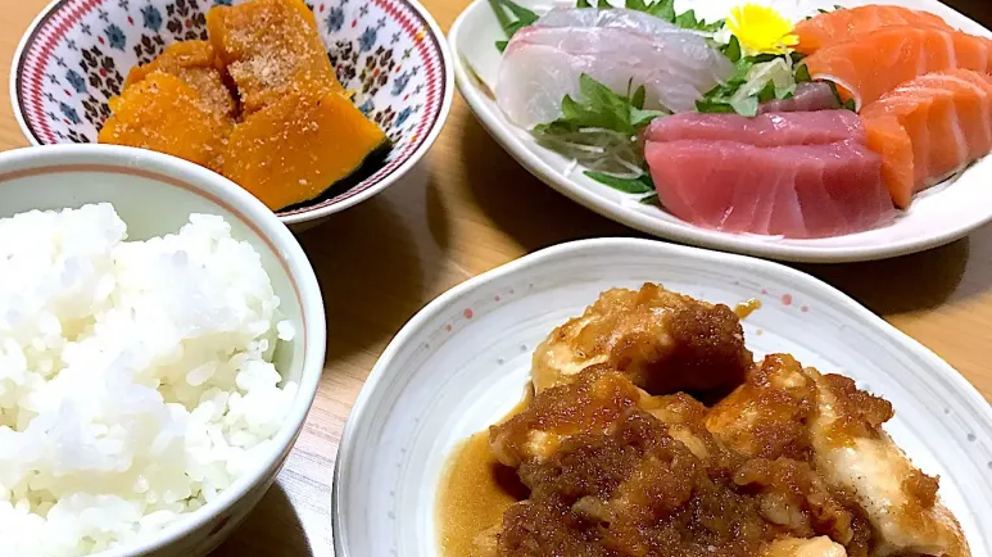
The chicken dish at <703, 531> — depth (meters)? A rough figure will do. Answer: 0.32
The surface at <854, 34> is further than the simmered kabocha pumpkin at <250, 103> by how much (meters)? A rough figure will do. Answer: 0.07
The floral patterned bowl at <177, 8> and the simmered kabocha pumpkin at <250, 103>: distance (meters)? A rough figure will do. Answer: 0.06
